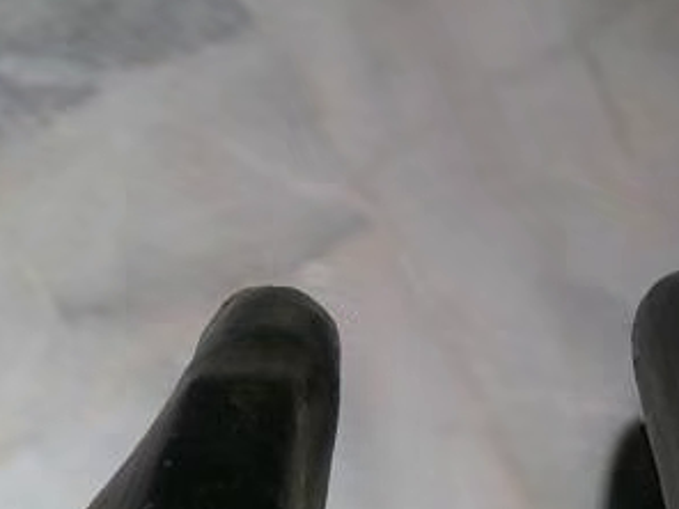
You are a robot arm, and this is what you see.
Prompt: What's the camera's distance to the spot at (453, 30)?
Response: 68.9 cm.

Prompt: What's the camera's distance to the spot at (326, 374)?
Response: 9.3 cm.

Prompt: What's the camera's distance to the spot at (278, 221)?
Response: 70.0 cm.

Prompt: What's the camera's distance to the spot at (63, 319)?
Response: 72.8 cm.

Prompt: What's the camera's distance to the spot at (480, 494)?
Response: 64.4 cm.

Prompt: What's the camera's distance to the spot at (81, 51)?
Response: 75.5 cm.

